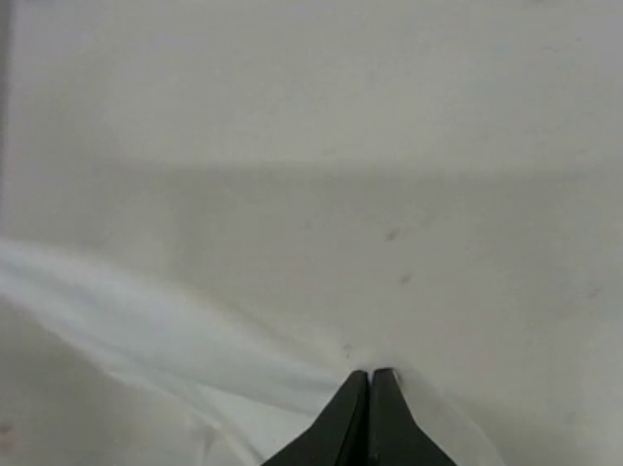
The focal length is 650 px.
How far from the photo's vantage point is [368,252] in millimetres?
381

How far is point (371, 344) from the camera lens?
372mm

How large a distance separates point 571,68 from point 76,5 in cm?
50.6

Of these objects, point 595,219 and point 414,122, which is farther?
point 414,122

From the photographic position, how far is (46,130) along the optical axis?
67.3 cm

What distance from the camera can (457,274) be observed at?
338mm

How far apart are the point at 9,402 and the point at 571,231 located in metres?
0.596

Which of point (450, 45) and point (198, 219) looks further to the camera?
point (198, 219)

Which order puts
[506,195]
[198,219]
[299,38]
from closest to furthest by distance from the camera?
[506,195], [299,38], [198,219]

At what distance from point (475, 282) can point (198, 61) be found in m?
0.294

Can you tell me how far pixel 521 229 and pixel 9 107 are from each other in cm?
60.8

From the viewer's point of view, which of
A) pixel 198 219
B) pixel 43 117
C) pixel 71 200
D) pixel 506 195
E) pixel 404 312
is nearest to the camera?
pixel 506 195

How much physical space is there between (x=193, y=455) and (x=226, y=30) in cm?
30.9

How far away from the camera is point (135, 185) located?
0.555 m

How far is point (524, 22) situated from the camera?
1.084 ft

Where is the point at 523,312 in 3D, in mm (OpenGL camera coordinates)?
(105, -39, -310)

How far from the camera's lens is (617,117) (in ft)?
0.953

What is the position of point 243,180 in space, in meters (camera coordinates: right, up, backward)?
(-0.046, 0.035, -0.465)

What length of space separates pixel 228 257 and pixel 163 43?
0.196 m

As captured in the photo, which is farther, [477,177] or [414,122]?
[414,122]

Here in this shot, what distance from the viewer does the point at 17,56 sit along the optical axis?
29.00 inches

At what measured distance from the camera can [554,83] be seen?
0.314m

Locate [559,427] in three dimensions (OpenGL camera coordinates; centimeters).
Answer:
(11.8, -9.2, -28.9)
